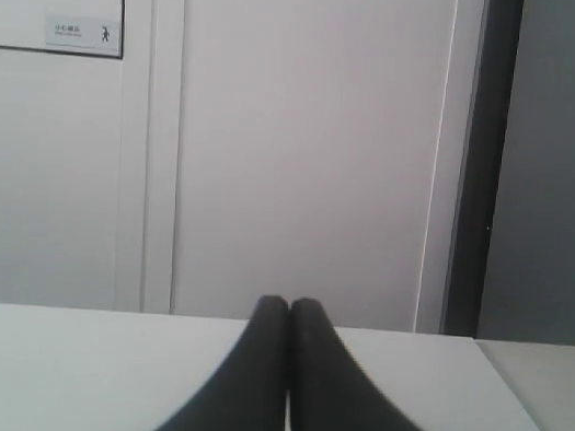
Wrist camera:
depth reading for pixel (449, 44) - 96.6 cm.
depth reading for pixel (336, 96) - 98.5 cm.
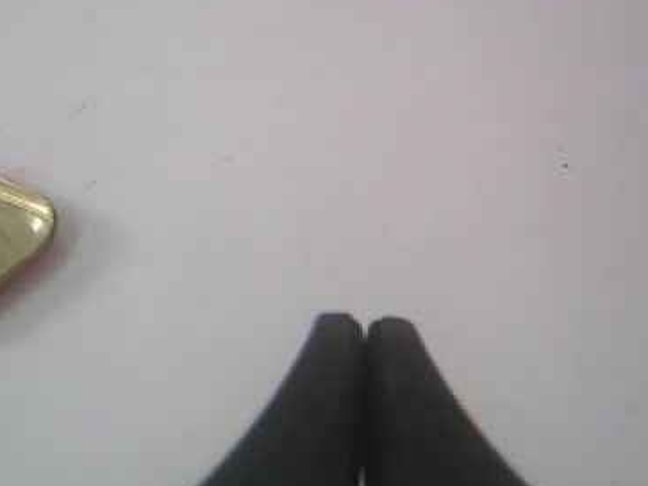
depth reading for pixel (225, 161) - 39.8 cm.
depth reading for pixel (564, 34) - 48.2 cm.
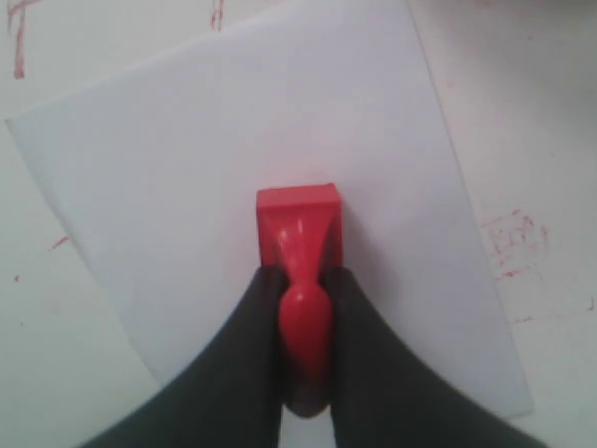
depth reading for pixel (23, 205) - 13.3 cm.
depth reading for pixel (115, 126) - 12.7 cm.
